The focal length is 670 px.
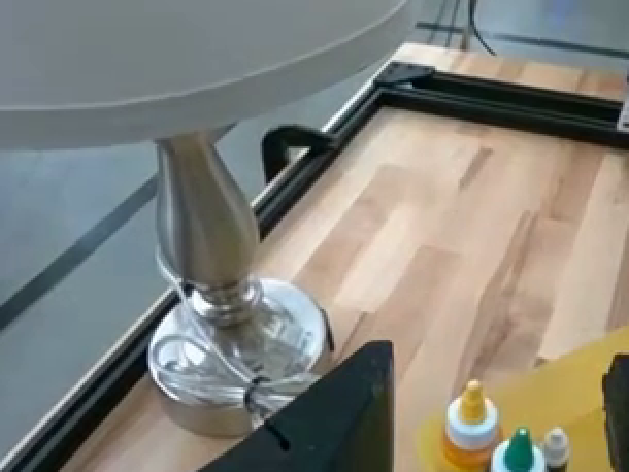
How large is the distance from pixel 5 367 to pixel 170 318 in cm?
152.9

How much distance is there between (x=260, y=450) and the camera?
0.225 feet

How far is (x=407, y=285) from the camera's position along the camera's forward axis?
1.868 feet

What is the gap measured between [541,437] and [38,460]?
1.092 ft

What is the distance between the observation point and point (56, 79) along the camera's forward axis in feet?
0.783

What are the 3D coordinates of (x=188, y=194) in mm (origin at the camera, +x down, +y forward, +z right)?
(-23, 403, -69)

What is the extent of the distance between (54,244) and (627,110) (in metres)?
1.926

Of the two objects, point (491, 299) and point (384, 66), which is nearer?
point (491, 299)

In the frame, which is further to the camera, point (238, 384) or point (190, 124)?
point (238, 384)

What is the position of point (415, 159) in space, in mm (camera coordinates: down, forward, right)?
(-83, 722, 111)

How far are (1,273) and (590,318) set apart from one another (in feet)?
6.549

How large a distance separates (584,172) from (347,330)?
322mm

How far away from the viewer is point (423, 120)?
2.570 feet

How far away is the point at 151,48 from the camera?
238 mm

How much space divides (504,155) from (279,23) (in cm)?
50.7

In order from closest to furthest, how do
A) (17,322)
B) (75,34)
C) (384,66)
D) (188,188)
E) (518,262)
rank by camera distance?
(75,34), (188,188), (518,262), (384,66), (17,322)

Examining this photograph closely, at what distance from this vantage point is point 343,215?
657mm

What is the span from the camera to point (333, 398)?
0.267 ft

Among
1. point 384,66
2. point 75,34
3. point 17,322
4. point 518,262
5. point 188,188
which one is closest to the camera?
point 75,34

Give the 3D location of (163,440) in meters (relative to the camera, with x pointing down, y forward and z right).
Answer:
(0.141, 0.483, -0.101)

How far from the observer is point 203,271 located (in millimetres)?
431

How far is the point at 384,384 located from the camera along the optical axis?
91 millimetres
